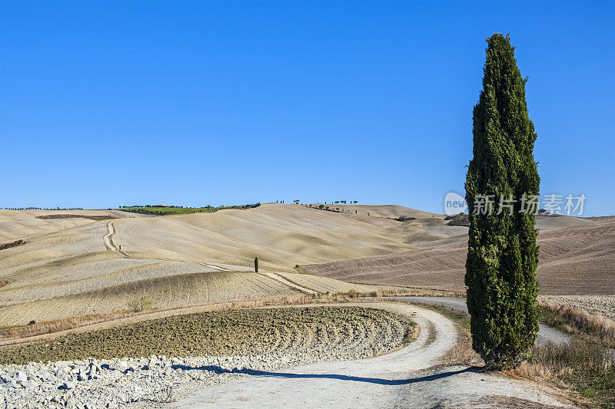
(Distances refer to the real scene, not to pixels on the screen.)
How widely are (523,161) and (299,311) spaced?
66.2ft

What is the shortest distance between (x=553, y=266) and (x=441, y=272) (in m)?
14.2

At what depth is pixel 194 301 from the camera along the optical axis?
42.9 metres

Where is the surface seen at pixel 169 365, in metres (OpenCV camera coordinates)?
(-4.90, 5.74, 16.95)

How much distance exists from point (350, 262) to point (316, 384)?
6602cm

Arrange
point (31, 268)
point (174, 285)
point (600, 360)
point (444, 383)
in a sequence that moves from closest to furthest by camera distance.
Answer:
point (444, 383)
point (600, 360)
point (174, 285)
point (31, 268)

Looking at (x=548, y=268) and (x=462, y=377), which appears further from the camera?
(x=548, y=268)

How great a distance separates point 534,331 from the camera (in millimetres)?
14719

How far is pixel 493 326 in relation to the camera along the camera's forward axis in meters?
14.2

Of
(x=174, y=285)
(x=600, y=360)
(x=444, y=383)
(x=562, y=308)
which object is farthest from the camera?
(x=174, y=285)

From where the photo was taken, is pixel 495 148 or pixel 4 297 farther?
pixel 4 297

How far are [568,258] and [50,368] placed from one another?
67109mm

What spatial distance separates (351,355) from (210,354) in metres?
6.03

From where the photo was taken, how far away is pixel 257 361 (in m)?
18.8

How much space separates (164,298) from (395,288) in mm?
25205

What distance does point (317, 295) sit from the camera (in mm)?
41562

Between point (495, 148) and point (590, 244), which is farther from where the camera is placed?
point (590, 244)

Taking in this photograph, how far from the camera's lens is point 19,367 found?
16.0m

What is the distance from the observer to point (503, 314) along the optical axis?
14312 mm

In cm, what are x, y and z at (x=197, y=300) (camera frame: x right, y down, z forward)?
(-1005, 875, 4344)

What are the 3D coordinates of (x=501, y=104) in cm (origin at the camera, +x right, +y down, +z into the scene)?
(618, -318, 1518)

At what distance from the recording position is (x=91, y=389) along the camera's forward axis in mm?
13445

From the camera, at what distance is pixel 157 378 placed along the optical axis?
1512cm
